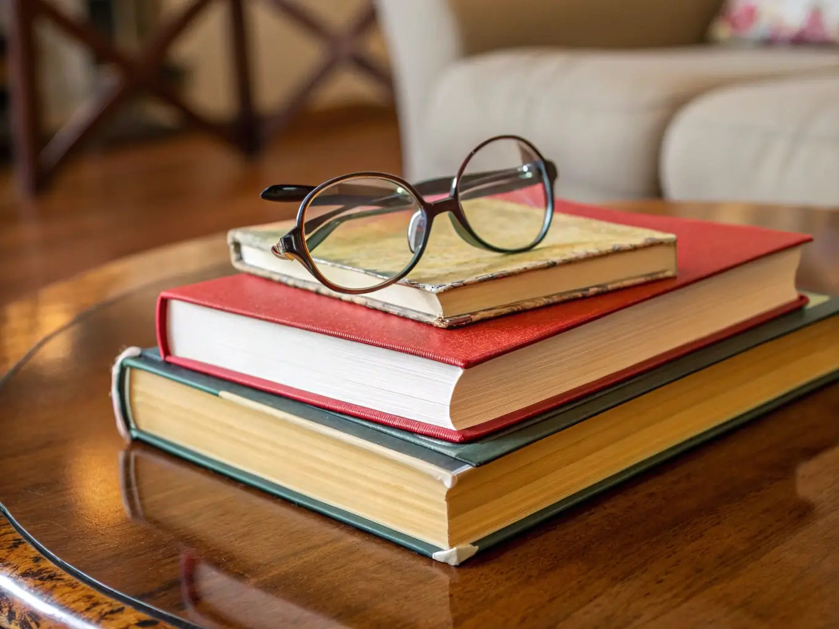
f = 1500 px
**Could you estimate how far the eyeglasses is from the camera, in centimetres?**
60.6

